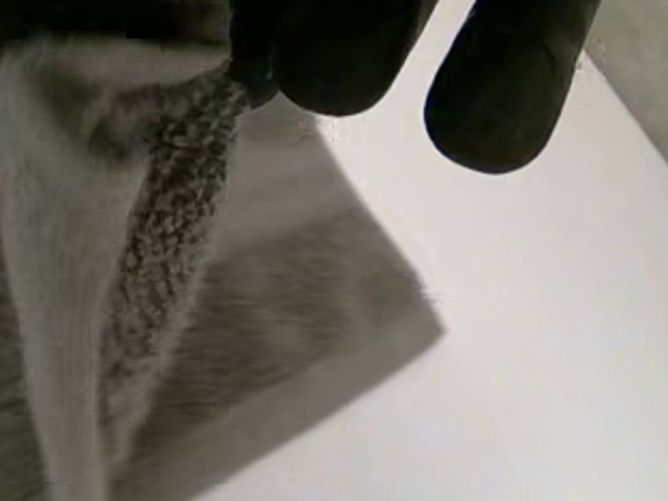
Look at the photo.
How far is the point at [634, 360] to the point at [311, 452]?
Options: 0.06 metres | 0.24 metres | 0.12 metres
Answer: 0.24 metres
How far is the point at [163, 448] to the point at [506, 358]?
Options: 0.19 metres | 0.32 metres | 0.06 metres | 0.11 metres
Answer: 0.19 metres
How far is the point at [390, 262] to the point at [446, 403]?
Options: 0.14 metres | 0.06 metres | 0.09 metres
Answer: 0.06 metres
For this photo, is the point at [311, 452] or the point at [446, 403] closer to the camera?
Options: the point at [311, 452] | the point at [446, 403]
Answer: the point at [311, 452]
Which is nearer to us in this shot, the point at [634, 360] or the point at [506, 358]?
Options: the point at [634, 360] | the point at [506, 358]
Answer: the point at [506, 358]
